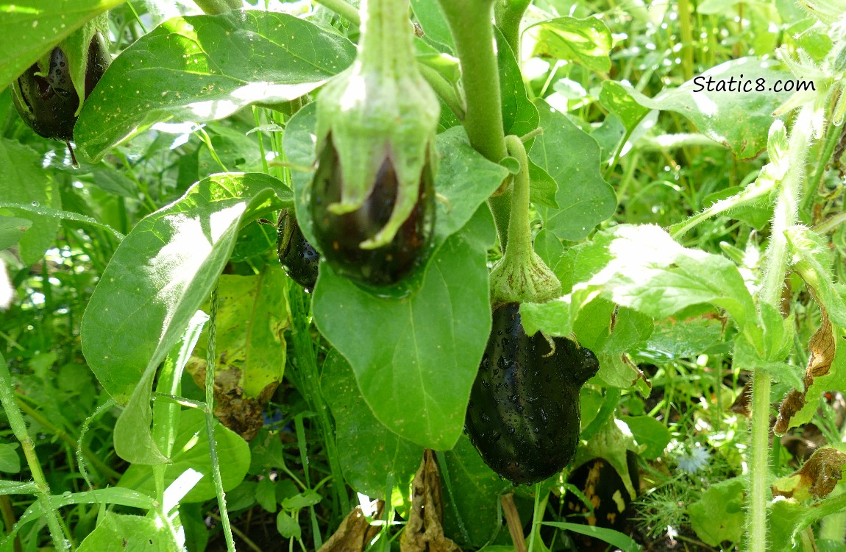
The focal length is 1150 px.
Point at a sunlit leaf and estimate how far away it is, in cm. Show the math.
Position in the image: (207, 73)
Edges: (82, 109), (349, 40)
Span in pixels = sqrt((349 - 82)^2 + (109 - 40)^2) = 276 px
Physical span ≈ 12.2 cm
Depth = focal length * physical span / span in pixels = 1150 * 12.2 / 276 = 50.8 cm
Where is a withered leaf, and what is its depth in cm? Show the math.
Position in the image: (811, 371)
Edges: (782, 433), (827, 313)
Span in pixels = sqrt((827 - 782)^2 + (433 - 313)^2) = 128 px
Physical span ≈ 5.9 cm
Depth = focal length * physical span / span in pixels = 1150 * 5.9 / 128 = 53.0 cm
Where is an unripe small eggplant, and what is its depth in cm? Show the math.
Position in the image: (527, 400)
Edges: (519, 305), (524, 483)
Span in pixels = sqrt((524 - 519)^2 + (483 - 305)^2) = 178 px
Physical span ≈ 7.8 cm
Depth = focal length * physical span / span in pixels = 1150 * 7.8 / 178 = 50.4 cm
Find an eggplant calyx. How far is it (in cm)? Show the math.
Position in the image: (519, 249)
Edges: (518, 137), (523, 302)
Span in pixels = sqrt((523 - 518)^2 + (302 - 137)^2) = 165 px
Physical span ≈ 7.3 cm
Depth = focal length * physical span / span in pixels = 1150 * 7.3 / 165 = 50.9 cm
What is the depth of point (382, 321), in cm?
44.4
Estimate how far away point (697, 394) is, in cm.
71.7
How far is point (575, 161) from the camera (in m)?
0.62
